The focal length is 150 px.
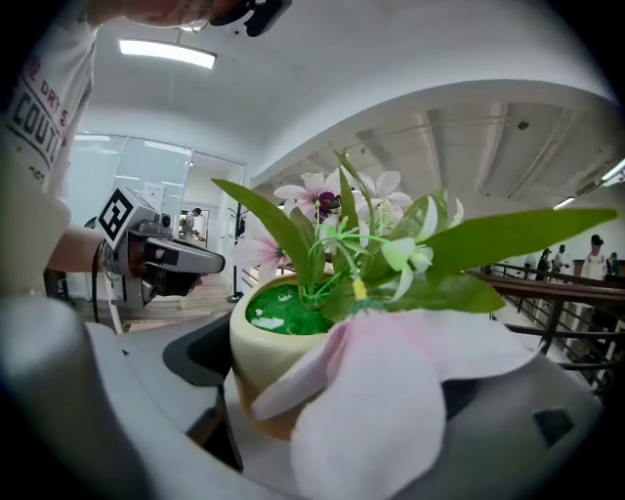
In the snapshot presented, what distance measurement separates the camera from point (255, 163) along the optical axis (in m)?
2.512

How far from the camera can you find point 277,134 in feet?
6.646

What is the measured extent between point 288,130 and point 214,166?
1512 millimetres

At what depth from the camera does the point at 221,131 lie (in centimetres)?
198.9

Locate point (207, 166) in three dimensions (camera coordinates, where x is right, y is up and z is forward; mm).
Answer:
(-1891, 1449, 2118)

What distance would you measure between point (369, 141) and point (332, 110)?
2552 millimetres

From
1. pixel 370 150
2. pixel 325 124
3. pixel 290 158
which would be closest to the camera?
pixel 325 124

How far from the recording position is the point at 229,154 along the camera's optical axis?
217.5 centimetres

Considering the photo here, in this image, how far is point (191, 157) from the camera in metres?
1.796

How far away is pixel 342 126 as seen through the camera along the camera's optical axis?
113.3 centimetres

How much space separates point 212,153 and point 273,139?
109.2cm

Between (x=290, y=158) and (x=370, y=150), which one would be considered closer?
(x=290, y=158)

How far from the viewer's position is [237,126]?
215.2 centimetres

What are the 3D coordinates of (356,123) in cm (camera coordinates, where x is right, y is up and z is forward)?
(39.1, 110.8, 106.4)

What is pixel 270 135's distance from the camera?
2.230m

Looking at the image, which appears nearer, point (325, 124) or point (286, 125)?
point (325, 124)

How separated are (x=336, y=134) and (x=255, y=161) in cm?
190.9

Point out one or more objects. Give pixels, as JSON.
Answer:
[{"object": "cream pot", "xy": [278, 366]}]
